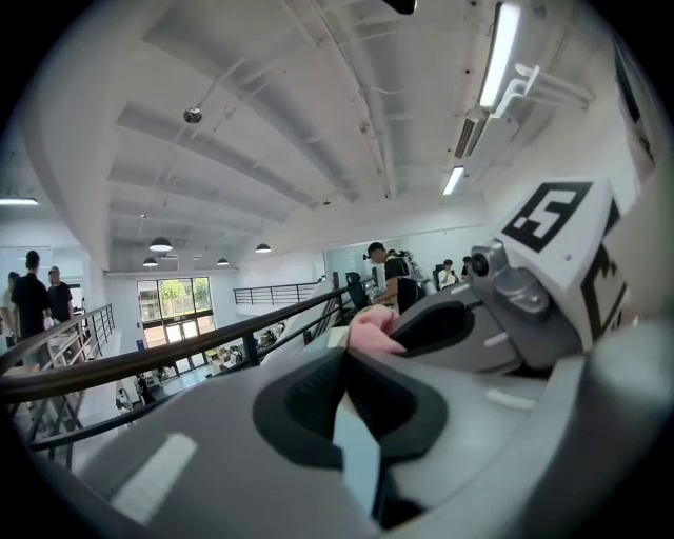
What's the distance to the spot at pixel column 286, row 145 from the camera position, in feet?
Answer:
Approximately 8.5 feet
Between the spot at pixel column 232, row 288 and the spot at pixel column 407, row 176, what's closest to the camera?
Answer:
The spot at pixel column 407, row 176
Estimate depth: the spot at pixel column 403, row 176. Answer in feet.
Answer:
Approximately 12.3 feet
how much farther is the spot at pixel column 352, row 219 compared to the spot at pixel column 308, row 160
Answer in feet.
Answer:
Approximately 7.8 feet
